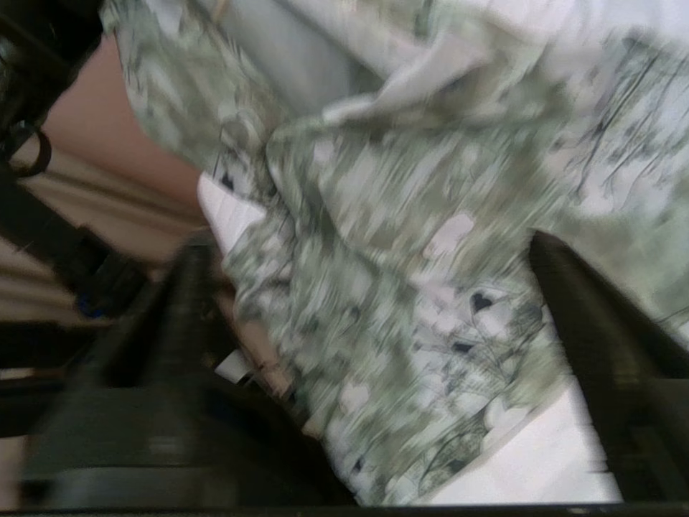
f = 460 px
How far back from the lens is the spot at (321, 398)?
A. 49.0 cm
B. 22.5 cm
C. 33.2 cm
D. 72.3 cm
A
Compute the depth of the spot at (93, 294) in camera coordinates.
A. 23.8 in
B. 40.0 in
A
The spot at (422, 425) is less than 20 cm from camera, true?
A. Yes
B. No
B
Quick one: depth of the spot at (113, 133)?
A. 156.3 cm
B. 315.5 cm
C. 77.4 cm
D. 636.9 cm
A
